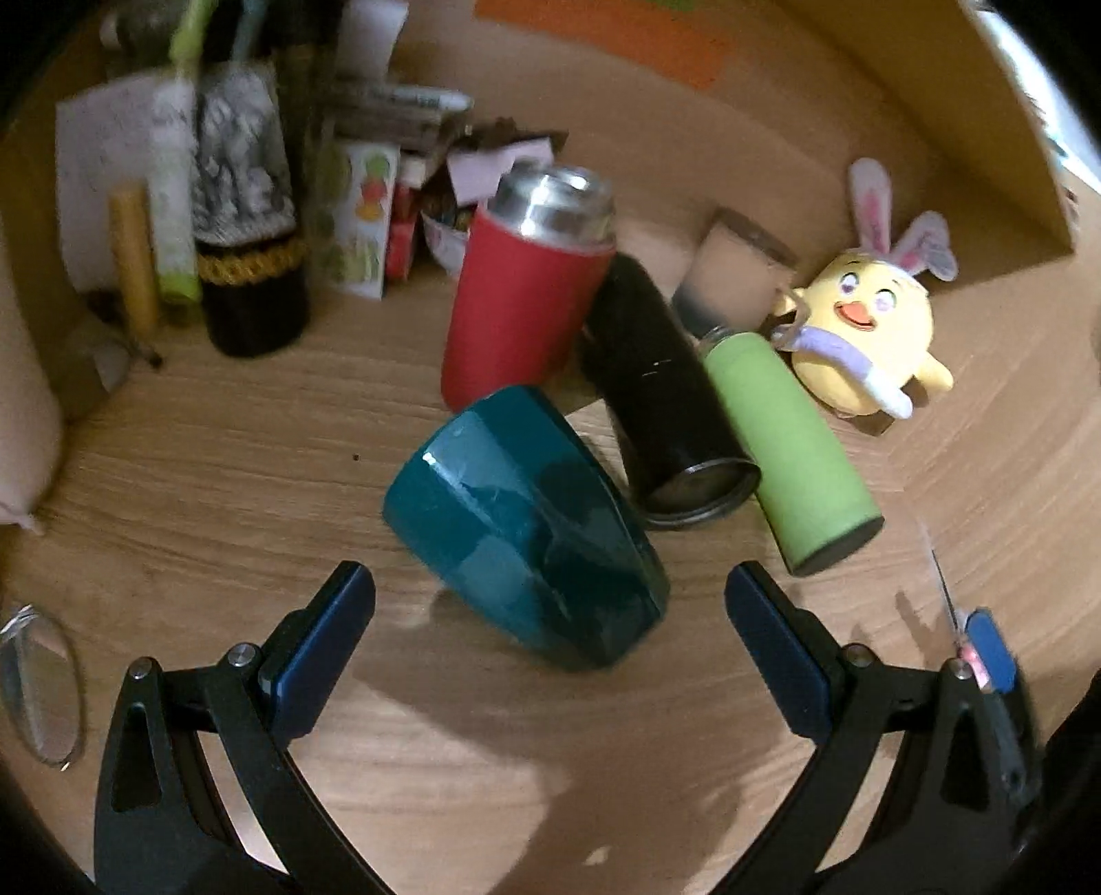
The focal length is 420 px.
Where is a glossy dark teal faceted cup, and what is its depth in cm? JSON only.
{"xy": [502, 504], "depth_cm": 11.8}
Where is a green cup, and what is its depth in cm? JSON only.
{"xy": [816, 501], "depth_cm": 19.5}
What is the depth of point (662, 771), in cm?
12.9
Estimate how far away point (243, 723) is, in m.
0.045
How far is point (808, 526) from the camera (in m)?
0.195
